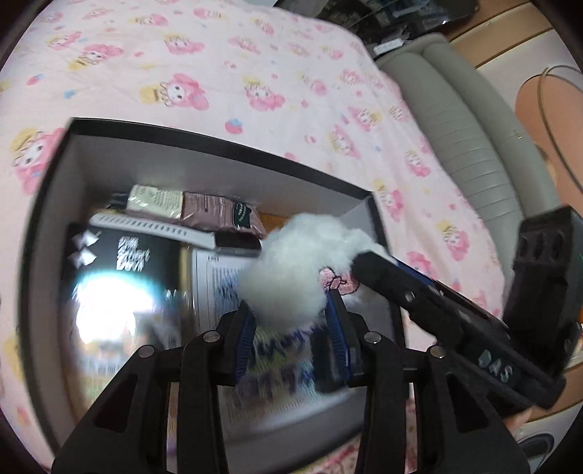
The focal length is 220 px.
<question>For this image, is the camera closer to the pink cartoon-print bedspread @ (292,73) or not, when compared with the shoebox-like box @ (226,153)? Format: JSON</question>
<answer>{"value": false}</answer>
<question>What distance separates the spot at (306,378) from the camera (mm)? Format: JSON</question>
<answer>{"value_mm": 189}</answer>
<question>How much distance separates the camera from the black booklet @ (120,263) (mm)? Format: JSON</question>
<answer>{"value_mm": 130}</answer>
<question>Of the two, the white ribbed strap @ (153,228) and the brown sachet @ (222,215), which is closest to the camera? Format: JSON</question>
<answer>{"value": "white ribbed strap"}</answer>
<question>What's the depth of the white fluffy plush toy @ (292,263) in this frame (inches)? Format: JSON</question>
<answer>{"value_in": 4.6}</answer>
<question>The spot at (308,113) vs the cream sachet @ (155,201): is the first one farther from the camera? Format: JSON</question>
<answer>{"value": true}</answer>
